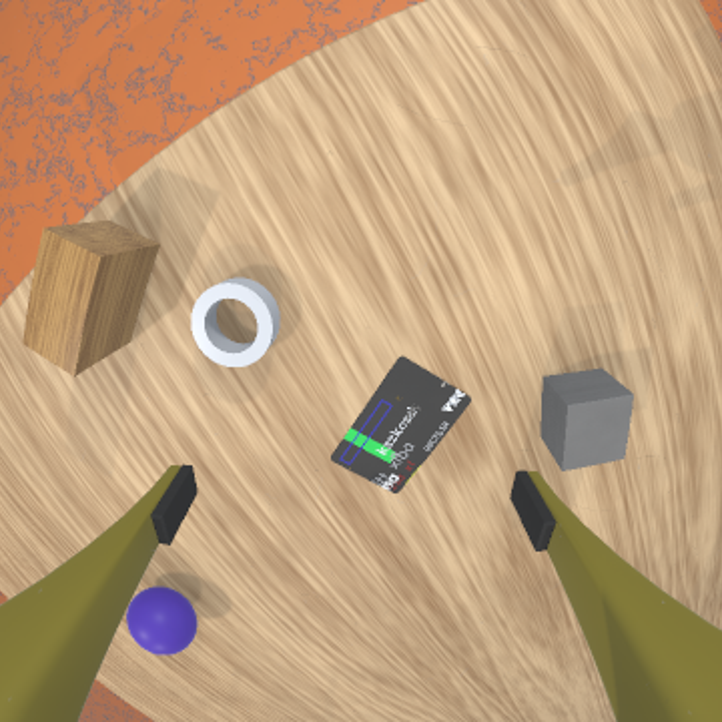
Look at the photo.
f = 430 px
Determine the left-right offset of the card at pixel (400,426) from the fingertips. Round it.
Answer:
right 0.03 m
How far ahead of your fingertips is the card at pixel (400,426), counting only the way the gripper faces? Round it.
Answer:
around 0.17 m
From the wrist camera, does the roll of tape at pixel (213,333) show up left or right of the gripper?
Answer:
left
How far from the tips of my gripper is the ball at pixel (161,620)? Round it.
Answer:
around 0.33 m
